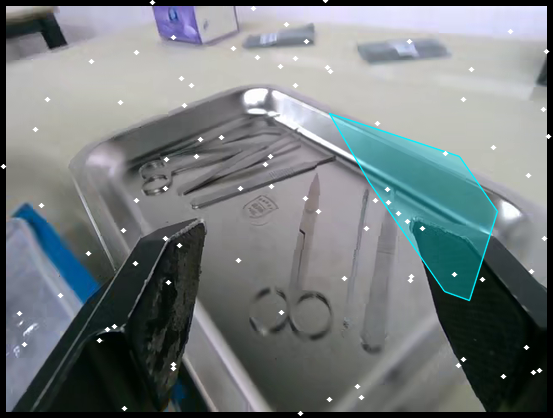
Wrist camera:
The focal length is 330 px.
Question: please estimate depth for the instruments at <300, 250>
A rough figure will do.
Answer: 21 centimetres

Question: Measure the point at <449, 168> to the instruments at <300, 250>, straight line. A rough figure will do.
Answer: 12 centimetres

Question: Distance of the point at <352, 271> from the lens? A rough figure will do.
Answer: 19 centimetres

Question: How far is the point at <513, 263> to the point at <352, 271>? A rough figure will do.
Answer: 13 centimetres

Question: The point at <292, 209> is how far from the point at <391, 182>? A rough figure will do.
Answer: 8 centimetres

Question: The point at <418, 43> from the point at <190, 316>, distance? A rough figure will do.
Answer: 56 centimetres

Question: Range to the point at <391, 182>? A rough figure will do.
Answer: 25 centimetres

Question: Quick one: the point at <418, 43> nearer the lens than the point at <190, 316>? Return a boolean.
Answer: false

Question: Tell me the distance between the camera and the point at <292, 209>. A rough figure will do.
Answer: 24 centimetres

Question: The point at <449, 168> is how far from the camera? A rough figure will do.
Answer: 22 centimetres

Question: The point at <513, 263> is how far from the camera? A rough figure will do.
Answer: 7 centimetres

